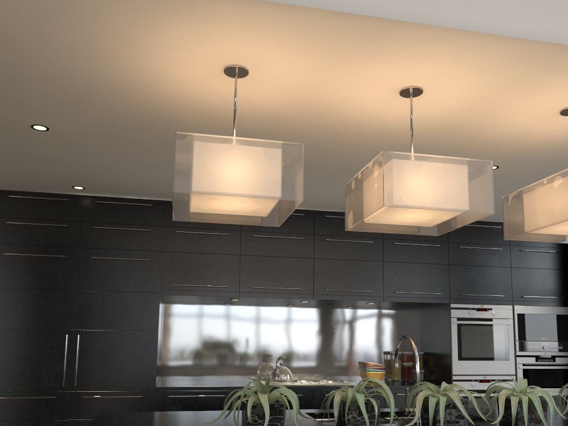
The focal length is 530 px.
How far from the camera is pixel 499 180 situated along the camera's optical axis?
4243 millimetres

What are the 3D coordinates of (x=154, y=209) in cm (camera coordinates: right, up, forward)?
(-119, 3, 494)

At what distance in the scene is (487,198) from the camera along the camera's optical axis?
2.44m

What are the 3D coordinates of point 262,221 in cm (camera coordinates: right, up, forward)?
(-11, -5, 276)

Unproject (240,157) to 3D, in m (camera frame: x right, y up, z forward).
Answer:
(-0.18, 0.23, 2.25)

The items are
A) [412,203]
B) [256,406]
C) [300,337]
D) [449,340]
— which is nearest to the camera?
[256,406]

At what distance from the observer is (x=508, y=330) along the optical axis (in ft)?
17.6

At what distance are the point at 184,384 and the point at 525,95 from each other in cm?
369

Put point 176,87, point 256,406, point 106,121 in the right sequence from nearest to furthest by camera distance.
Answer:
point 256,406
point 176,87
point 106,121

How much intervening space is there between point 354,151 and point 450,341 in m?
2.60

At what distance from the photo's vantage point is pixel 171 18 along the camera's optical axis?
223 cm

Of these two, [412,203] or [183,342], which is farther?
[183,342]

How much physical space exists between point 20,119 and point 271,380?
10.3 ft

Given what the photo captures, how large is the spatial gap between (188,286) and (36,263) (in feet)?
4.30

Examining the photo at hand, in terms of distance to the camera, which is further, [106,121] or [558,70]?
[106,121]

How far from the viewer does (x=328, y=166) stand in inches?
157

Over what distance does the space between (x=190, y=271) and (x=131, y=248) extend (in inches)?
22.2

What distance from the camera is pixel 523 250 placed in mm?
5583

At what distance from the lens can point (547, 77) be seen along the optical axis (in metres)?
2.64

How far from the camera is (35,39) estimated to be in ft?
7.90

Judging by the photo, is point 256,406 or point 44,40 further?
point 44,40

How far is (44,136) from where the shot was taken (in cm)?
350

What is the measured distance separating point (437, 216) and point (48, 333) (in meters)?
3.52
